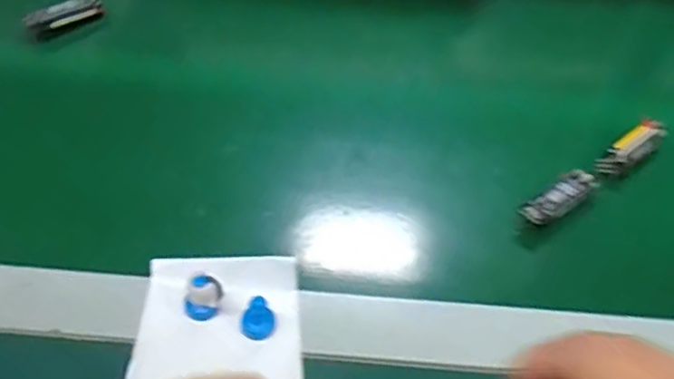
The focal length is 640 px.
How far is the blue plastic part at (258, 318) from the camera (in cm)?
34.0
